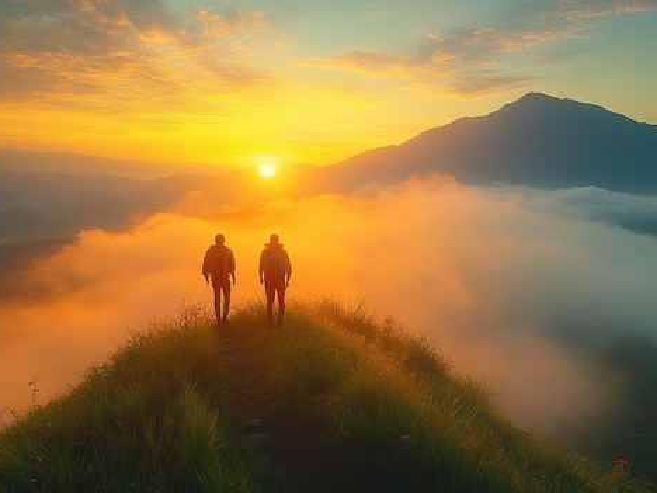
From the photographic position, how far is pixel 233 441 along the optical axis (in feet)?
24.0

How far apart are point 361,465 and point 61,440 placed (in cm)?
400

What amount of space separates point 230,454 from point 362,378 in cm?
249

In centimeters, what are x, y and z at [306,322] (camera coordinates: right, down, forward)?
(-60, 217, 1405)

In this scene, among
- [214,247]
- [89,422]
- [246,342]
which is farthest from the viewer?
[214,247]

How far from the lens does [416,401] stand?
7801 mm

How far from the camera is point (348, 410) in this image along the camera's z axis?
7.75 metres

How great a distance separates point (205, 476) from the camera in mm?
5596

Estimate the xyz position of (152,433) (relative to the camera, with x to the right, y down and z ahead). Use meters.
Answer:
(-2.27, 2.42, 6.52)

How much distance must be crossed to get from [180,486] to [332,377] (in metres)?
4.01

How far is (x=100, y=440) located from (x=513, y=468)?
244 inches

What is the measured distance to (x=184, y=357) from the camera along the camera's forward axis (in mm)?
9969

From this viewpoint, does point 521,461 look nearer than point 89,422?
No

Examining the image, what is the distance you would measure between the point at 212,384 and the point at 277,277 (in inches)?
228

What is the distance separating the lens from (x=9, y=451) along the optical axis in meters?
6.00

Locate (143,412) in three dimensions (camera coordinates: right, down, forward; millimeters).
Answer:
(-2563, 2324, 7047)

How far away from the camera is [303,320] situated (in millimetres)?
14312

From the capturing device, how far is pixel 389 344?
15124mm

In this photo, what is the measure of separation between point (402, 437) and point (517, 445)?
5247 millimetres

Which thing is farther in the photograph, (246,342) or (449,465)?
(246,342)

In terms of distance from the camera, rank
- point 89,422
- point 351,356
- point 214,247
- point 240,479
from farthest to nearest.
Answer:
point 214,247, point 351,356, point 89,422, point 240,479

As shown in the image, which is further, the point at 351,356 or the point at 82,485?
the point at 351,356

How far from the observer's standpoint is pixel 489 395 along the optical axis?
13.8m
